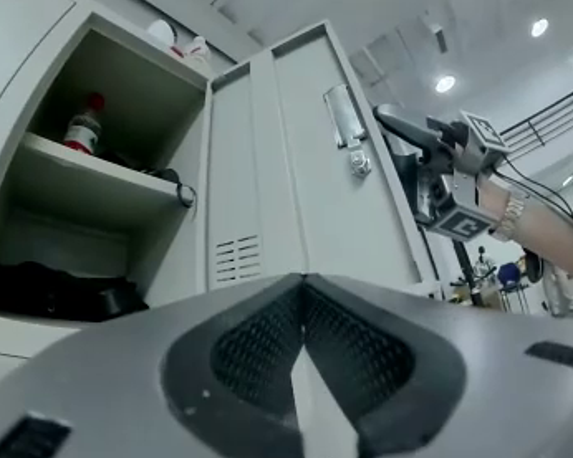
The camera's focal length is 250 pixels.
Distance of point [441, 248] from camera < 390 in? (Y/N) Y
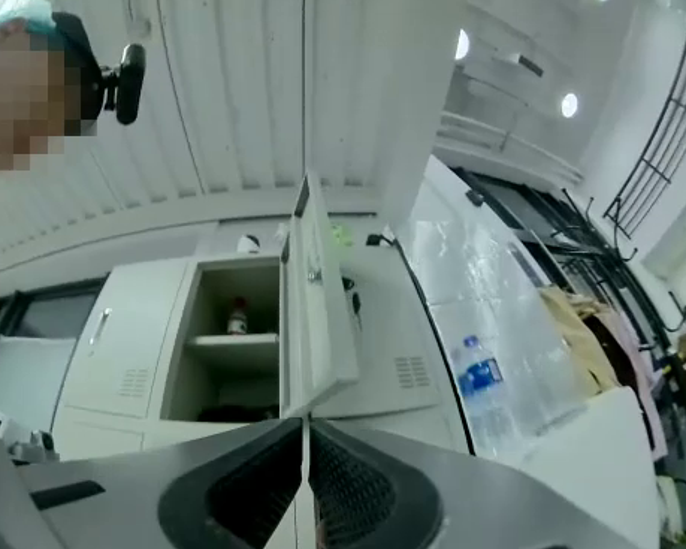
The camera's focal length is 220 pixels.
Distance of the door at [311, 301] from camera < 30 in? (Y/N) Y
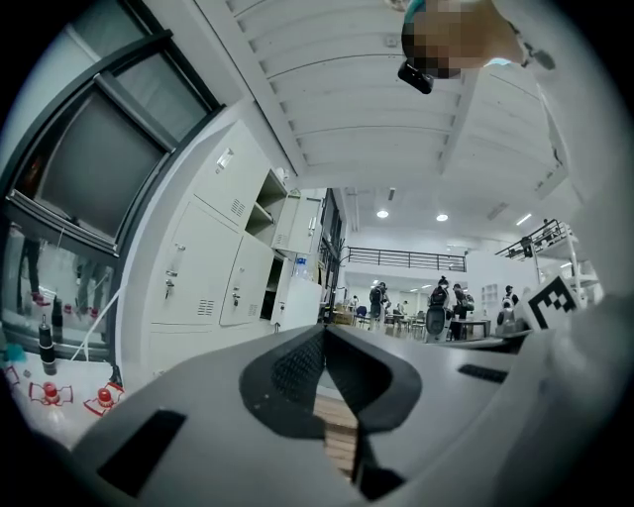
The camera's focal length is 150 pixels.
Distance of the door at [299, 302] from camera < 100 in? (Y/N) Y
